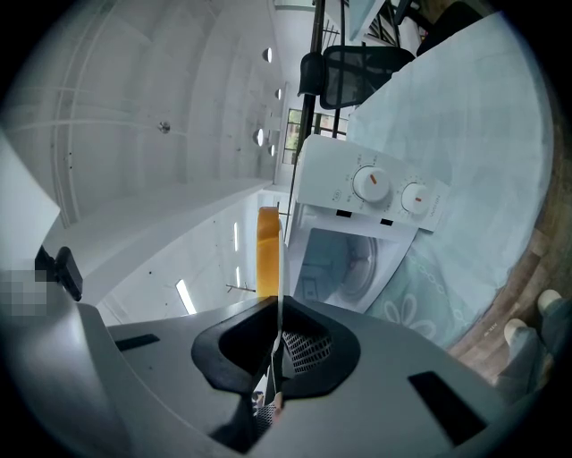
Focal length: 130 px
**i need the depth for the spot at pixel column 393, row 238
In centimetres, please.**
19.3 centimetres

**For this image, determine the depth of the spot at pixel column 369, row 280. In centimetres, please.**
26.2 centimetres

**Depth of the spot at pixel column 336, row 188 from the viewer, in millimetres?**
139 millimetres

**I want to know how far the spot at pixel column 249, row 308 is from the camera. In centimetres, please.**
7.9 centimetres

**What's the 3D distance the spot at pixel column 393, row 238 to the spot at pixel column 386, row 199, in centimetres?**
9.8 centimetres

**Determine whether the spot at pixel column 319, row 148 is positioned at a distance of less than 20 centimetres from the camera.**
Yes

